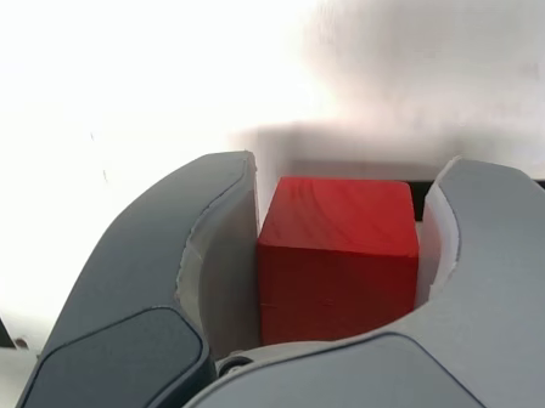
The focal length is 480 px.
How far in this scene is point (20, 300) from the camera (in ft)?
0.817

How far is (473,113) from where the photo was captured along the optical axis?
0.536 feet

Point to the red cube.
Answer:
(337, 254)

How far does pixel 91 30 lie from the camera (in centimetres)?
16.9

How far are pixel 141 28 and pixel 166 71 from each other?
1.7 cm

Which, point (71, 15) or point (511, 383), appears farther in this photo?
point (71, 15)

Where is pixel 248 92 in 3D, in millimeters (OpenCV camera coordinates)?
(-9, -40, 172)

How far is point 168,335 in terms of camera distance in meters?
0.070

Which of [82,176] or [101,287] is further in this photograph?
[82,176]

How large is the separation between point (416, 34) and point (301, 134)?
0.169ft

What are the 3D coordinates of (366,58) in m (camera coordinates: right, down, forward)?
(0.031, -0.049, 0.159)

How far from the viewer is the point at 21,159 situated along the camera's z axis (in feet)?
0.664

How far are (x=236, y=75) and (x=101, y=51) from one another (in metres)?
0.052

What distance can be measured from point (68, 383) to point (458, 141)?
0.148 metres

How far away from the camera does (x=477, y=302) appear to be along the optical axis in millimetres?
67

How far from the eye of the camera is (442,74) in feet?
0.519

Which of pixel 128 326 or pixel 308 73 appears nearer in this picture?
pixel 128 326

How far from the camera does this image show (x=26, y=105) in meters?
0.189
